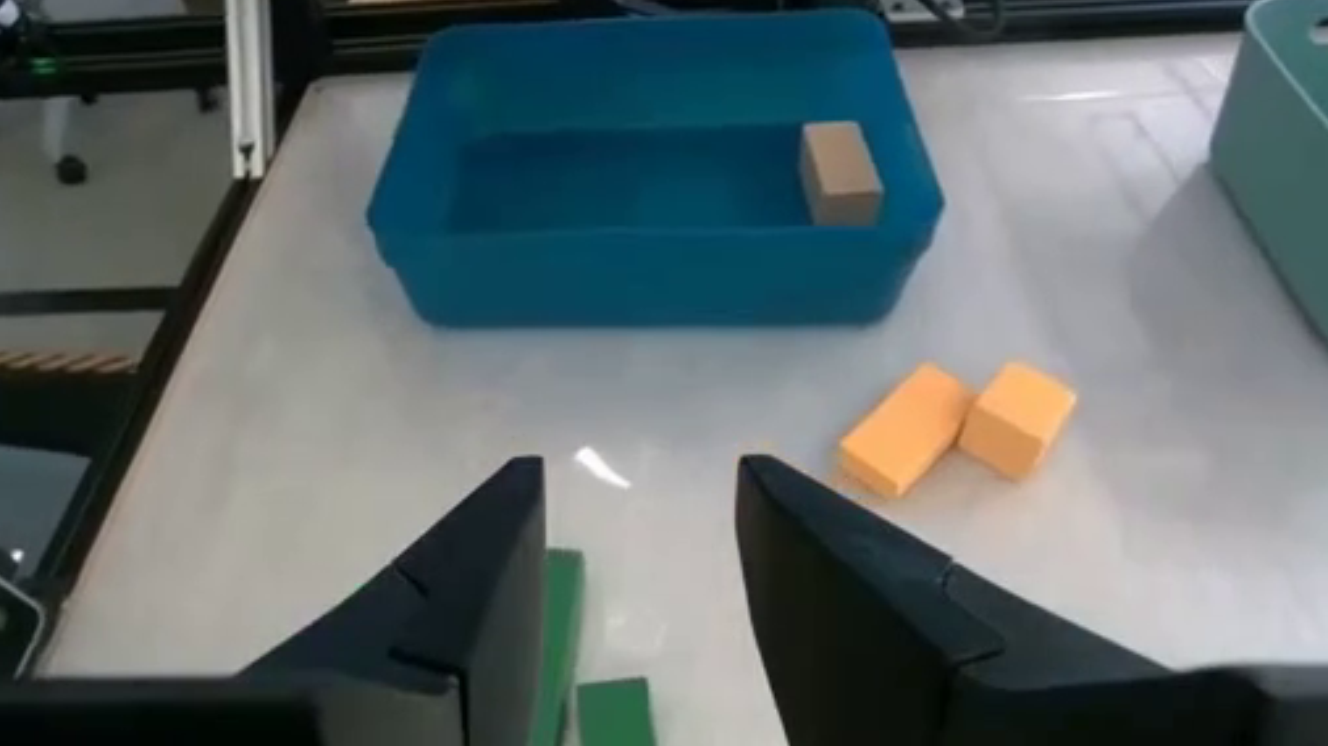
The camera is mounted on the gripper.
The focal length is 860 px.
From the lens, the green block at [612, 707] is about 0.28 m away.
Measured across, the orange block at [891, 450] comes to 0.03 m.
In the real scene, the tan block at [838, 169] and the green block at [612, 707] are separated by 0.28 m, point to point.
